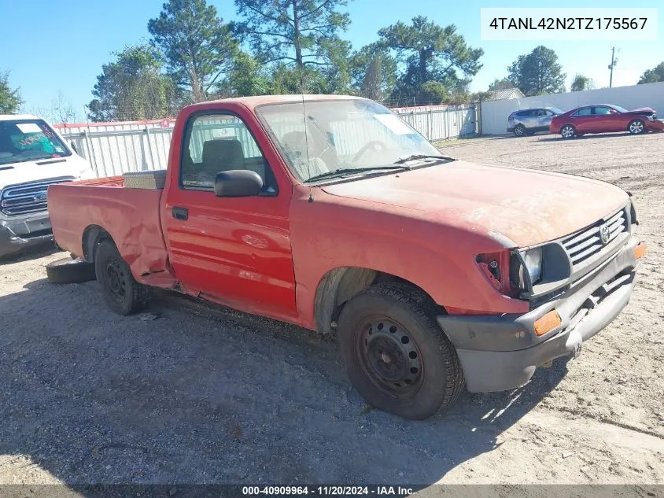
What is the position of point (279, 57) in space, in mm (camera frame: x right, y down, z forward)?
(-3335, -12242, 34284)

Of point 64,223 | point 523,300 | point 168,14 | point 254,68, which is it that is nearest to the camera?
point 523,300

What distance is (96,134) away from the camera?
47.7 feet

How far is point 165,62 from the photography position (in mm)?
45980

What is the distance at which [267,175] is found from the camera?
3.76 m

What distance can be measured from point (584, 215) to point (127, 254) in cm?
396

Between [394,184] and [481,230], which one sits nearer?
[481,230]

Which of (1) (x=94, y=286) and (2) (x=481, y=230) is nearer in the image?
(2) (x=481, y=230)

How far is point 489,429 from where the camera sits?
10.5ft

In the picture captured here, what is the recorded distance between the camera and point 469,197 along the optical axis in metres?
3.26

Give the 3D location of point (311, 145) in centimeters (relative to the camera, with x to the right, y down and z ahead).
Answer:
(-15, -74, 388)

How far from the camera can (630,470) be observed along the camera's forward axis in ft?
9.01

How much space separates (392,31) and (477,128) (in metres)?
20.0

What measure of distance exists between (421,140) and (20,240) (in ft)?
21.8

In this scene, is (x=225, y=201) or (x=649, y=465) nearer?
(x=649, y=465)

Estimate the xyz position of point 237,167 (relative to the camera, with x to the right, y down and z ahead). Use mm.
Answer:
(-731, -631, 4145)

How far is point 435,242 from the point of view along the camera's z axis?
9.41ft

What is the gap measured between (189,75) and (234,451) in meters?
43.6

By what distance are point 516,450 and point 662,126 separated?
960 inches

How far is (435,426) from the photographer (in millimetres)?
3273

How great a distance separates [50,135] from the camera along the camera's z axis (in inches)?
371

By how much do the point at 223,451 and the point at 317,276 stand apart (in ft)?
3.93

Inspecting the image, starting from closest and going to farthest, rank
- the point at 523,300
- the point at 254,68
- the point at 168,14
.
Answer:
the point at 523,300, the point at 254,68, the point at 168,14
